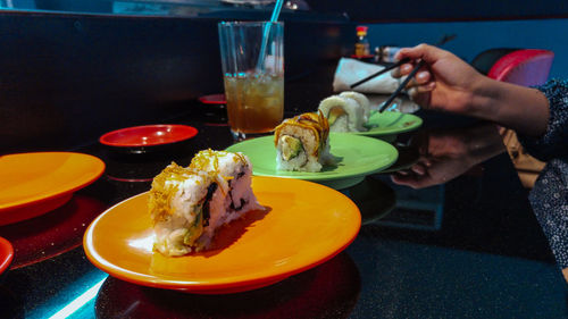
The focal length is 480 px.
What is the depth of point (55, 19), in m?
0.492
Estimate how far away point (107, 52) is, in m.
0.558
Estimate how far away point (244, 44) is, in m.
0.505
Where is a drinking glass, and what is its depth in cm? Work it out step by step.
Location: (252, 75)
Opposite edges: (250, 22), (255, 136)
Apparent size = √((255 - 250)² + (136 - 22)²) = 114 px
Actual size ≈ 12.4 cm
Distance from the camera = focal length · actual size / apparent size = 480 · 12.4 / 114 = 52.2 cm
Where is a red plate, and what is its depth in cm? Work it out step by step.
Location: (148, 135)
Opposite edges: (99, 140), (197, 131)
Apparent size = √((197 - 99)² + (140 - 131)²) = 98 px
Actual size ≈ 10.2 cm
Distance from the camera = focal length · actual size / apparent size = 480 · 10.2 / 98 = 50.0 cm
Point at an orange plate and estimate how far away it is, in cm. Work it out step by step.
Location: (235, 246)
Opposite edges: (90, 258), (360, 224)
Apparent size = √((360 - 90)² + (258 - 224)²) = 272 px
Actual size ≈ 15.8 cm
Distance from the camera = focal length · actual size / apparent size = 480 · 15.8 / 272 = 27.9 cm
